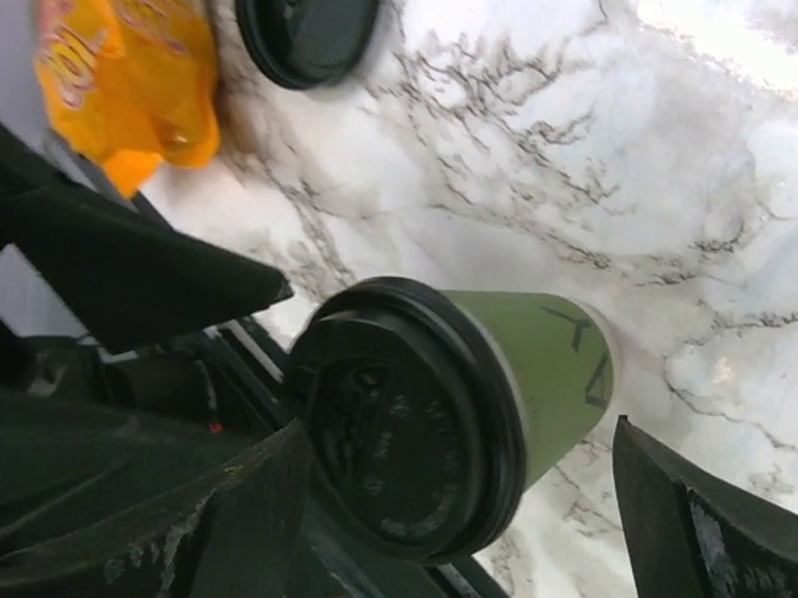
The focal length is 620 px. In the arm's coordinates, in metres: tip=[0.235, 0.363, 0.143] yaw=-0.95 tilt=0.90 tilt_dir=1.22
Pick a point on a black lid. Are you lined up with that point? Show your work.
Black lid: at (304, 25)
Spot straight below the gripper: (511, 417)
Offset right in the picture ~ -0.192 m
Offset up in the picture ~ 0.165 m
Picture right, in the arm's axes = (cos(yaw), sin(yaw)) = (cos(-0.95), sin(-0.95)) = (0.582, -0.813)
Picture up, in the arm's axes = (-sin(yaw), cos(yaw)) = (0.813, 0.582)
Move = offset right * picture right + offset up * picture up = -0.192 * (0.582, -0.813) + 0.165 * (0.813, 0.582) = (0.022, 0.252) m
Goal = tip + move = (0.235, 0.363) + (0.022, 0.252) = (0.257, 0.615) m
Distance to move = sqrt(0.022**2 + 0.252**2) = 0.253 m
Lined up (within 0.02 m)? 0.253 >= 0.02, so no
